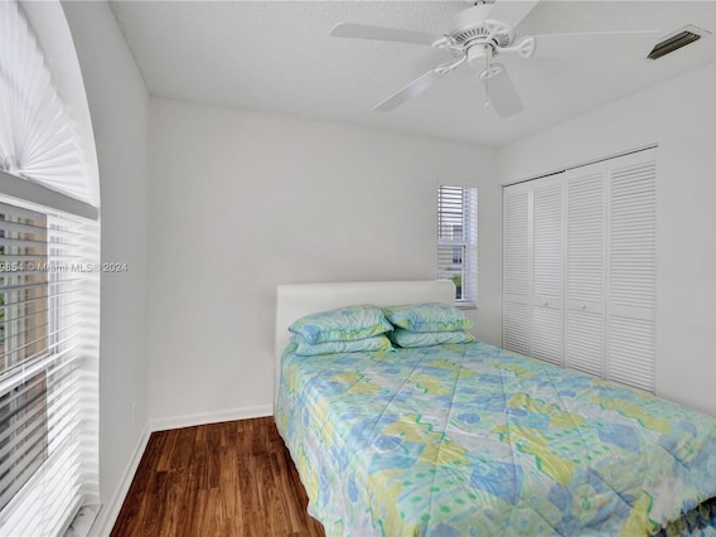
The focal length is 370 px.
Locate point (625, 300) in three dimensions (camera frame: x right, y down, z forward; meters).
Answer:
(2.01, 0.24, 2.73)

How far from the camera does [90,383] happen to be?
160 centimetres

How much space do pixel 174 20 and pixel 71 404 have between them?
6.05 ft

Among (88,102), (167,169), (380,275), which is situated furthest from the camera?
(380,275)

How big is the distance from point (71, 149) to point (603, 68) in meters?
2.89

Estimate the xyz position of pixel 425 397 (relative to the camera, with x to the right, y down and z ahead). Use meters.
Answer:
(0.32, 0.61, 1.75)

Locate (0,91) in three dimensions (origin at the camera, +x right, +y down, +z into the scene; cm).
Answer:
(-101, -50, 109)

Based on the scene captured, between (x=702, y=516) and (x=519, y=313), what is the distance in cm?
230

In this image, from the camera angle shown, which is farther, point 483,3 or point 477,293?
point 477,293

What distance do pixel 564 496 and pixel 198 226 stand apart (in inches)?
109

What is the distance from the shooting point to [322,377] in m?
2.05

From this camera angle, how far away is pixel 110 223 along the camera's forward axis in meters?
1.81

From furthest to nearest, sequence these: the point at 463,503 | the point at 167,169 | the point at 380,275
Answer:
the point at 380,275
the point at 167,169
the point at 463,503

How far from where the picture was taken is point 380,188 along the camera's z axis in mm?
3437

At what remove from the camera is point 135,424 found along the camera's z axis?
2338 mm

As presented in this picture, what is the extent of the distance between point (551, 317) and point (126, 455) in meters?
3.34

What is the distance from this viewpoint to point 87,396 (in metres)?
1.59

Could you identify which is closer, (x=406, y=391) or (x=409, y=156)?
(x=406, y=391)

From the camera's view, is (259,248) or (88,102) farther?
(259,248)

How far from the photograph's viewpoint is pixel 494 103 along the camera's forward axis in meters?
1.99

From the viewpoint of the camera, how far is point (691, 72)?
230 cm

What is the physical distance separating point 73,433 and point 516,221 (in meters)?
3.71

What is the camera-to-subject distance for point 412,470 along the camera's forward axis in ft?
3.75
